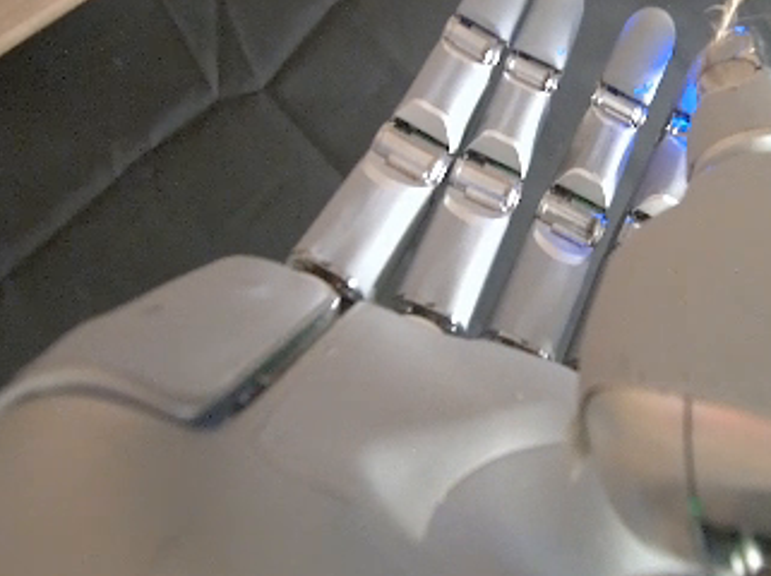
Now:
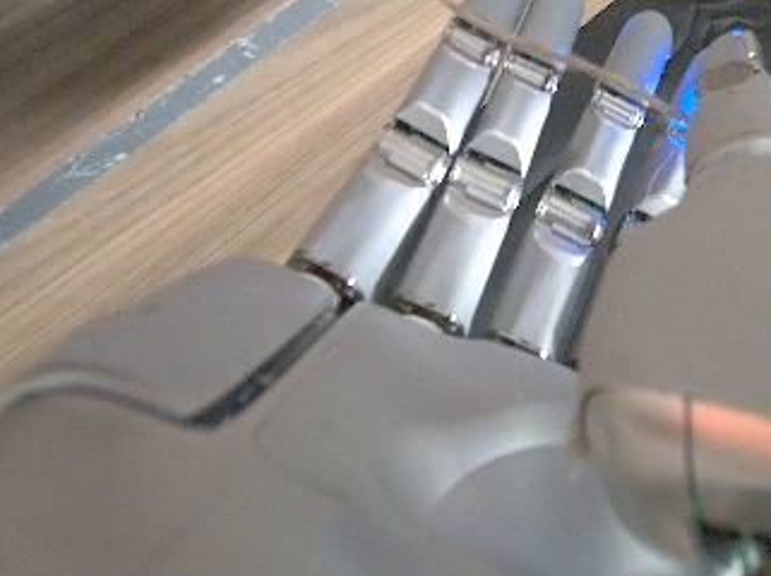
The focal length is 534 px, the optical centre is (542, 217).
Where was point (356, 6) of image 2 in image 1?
out of view
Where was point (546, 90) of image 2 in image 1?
moved
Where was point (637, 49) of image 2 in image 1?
moved
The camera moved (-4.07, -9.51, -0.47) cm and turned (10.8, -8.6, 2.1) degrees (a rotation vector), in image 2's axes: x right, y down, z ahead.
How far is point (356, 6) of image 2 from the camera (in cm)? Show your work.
In image 1: out of view, so can't triangulate
Estimated depth ≈ 23.8 cm
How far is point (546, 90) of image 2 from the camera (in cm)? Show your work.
In image 1: it moved, so can't triangulate
Estimated depth ≈ 12.3 cm
